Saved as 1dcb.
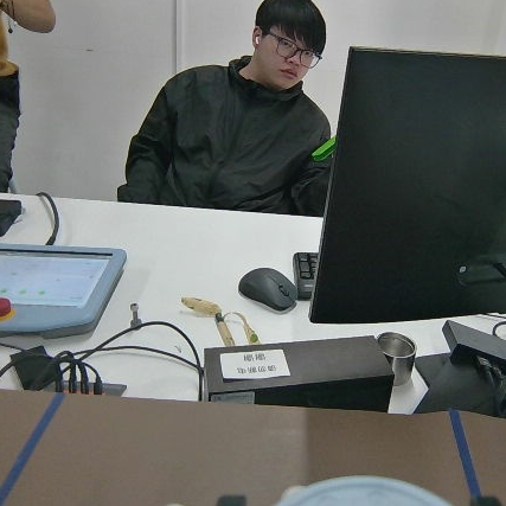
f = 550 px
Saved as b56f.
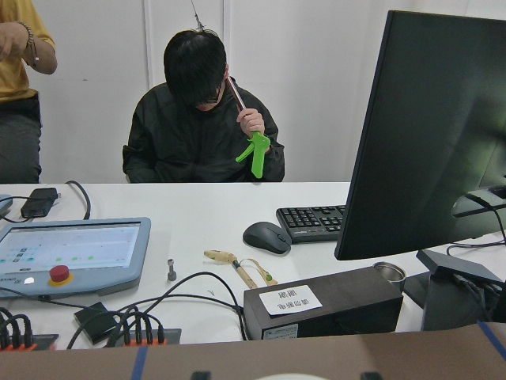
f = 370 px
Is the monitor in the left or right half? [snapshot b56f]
right
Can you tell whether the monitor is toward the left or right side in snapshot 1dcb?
right
